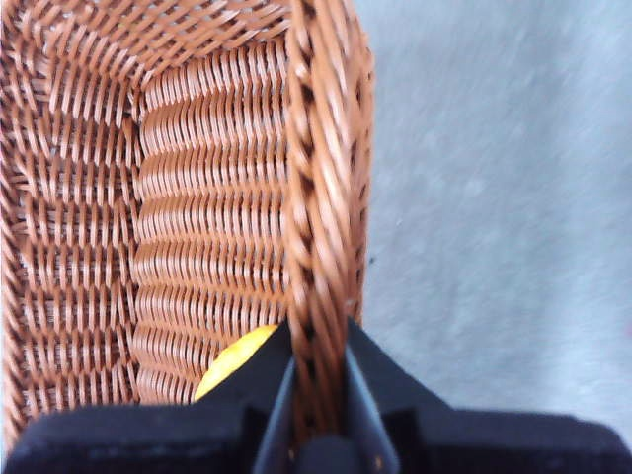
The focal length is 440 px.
Input: How far off is pixel [104, 420] from whoever took this picture?
Output: ~5.5 cm
Input: How far off is pixel [92, 118] from whoever took this picture?
Output: ~24.5 cm
Input: How far off is pixel [579, 21] from whoever took this picture?
Output: ~30.2 cm
Input: How far off is pixel [345, 121] from whoever took this picture?
Output: ~10.7 cm
Input: How far off is pixel [265, 276] from whoever took this picture?
Output: ~19.6 cm
Input: How far off is pixel [356, 355] from whoever took this picture?
Output: ~10.1 cm
Input: What's the 3D distance pixel [370, 355] to pixel [104, 420]?
Output: ~6.0 cm
Input: Range to pixel [370, 355]?
Output: ~10.1 cm
